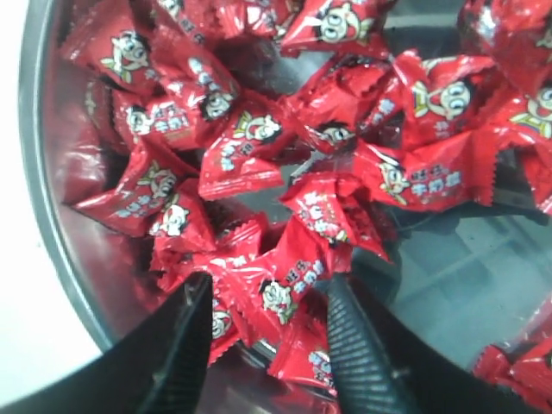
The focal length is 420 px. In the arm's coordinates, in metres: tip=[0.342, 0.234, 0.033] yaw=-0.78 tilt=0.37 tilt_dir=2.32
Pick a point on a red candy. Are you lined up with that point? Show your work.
Red candy: pixel (280, 289)
Going straight down, the gripper lands at: (298, 262)
Offset right in the picture ~ -0.004 m
Offset up in the picture ~ -0.008 m
Picture right, in the arm's axes = (cos(yaw), sin(yaw)) = (cos(-0.78), sin(-0.78)) = (0.711, -0.703)
Picture up, in the arm's axes = (-sin(yaw), cos(yaw)) = (0.703, 0.711)
Move = offset right * picture right + offset up * picture up = -0.004 * (0.711, -0.703) + (-0.008) * (0.703, 0.711) = (-0.008, -0.003) m
Goal = tip + move = (0.342, 0.234) + (-0.008, -0.003) = (0.334, 0.231) m
Distance to move = sqrt((-0.008)**2 + (-0.003)**2) = 0.009 m
Lined up (within 0.02 m)? 0.009 < 0.02, so yes
